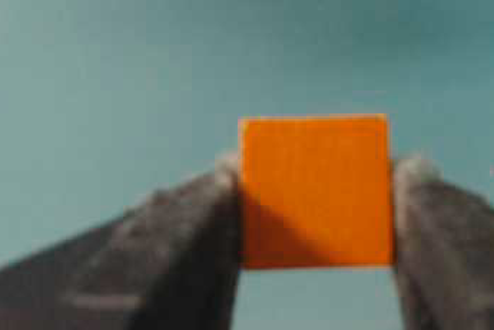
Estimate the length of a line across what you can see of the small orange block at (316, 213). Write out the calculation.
Real span ≈ 2.3 cm
Edges: (315, 118), (317, 268)
Span in pixels = sqrt((317 - 315)^2 + (268 - 118)^2) = 150 px
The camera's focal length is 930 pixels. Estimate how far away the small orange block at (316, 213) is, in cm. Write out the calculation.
Depth = focal length * real span / span in pixels = 930 * 2.3 / 150 = 14.3 cm
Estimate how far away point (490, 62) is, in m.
0.32
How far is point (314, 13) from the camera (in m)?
0.33
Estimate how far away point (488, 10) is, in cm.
32.1
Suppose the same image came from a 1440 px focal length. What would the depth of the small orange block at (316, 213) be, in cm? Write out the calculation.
Depth = focal length * real span / span in pixels = 1440 * 2.3 / 150 = 22.1 cm
